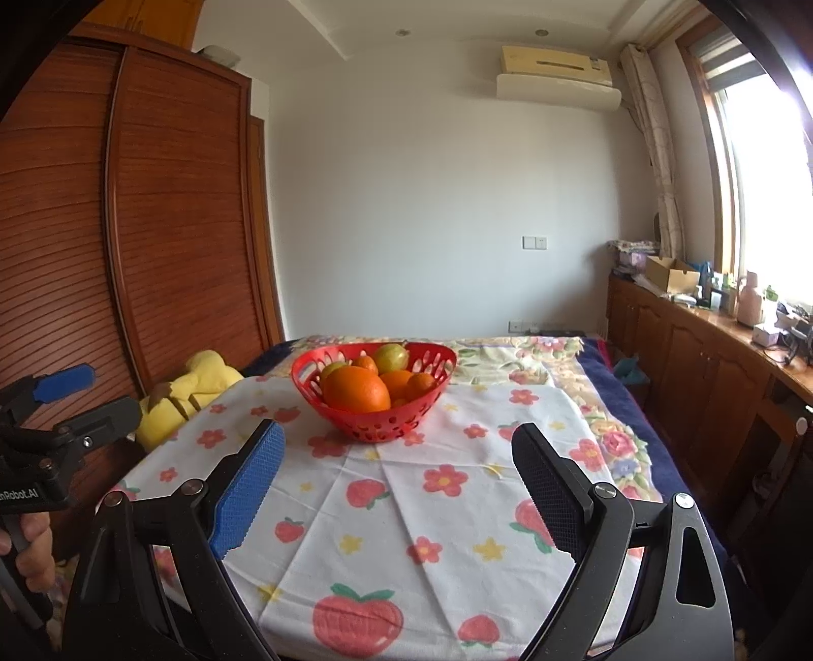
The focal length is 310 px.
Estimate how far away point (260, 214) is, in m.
2.099
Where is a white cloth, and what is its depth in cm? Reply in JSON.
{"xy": [329, 535], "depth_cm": 28.2}
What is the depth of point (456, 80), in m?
1.597
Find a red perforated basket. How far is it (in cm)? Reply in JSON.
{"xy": [436, 359], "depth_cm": 51.4}
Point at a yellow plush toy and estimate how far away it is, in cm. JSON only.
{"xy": [173, 402], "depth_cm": 62.1}
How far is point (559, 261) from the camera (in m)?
1.919
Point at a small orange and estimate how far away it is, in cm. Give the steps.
Pixel: (351, 389)
Edges: (322, 389), (387, 389)
Size in the image = 387 − 322 = 65 px
Actual size ≈ 8.5 cm
Distance = focal length × actual size ÷ size in the image = 310 × 8.5 ÷ 65 = 40.5 cm
